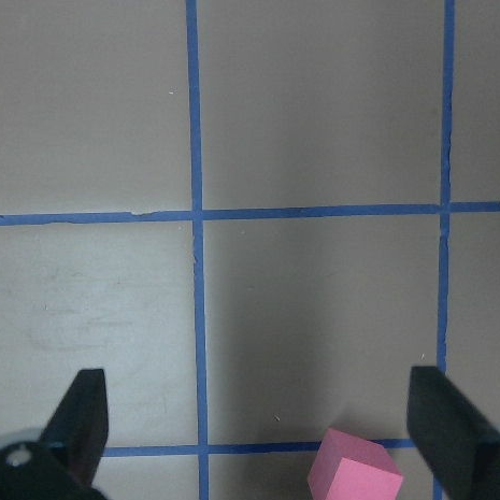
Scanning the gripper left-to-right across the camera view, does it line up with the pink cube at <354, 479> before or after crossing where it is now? after
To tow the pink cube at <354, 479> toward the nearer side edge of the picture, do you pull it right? yes
